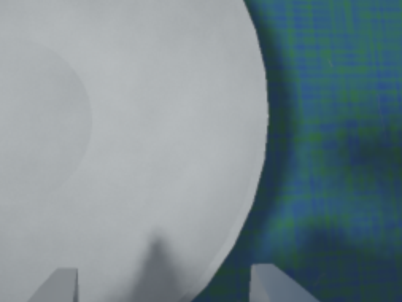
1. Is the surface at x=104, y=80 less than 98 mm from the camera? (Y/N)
N.
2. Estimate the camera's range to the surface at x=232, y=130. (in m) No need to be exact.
Around 0.20 m.
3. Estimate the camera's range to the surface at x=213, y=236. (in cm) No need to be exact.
Around 19 cm.
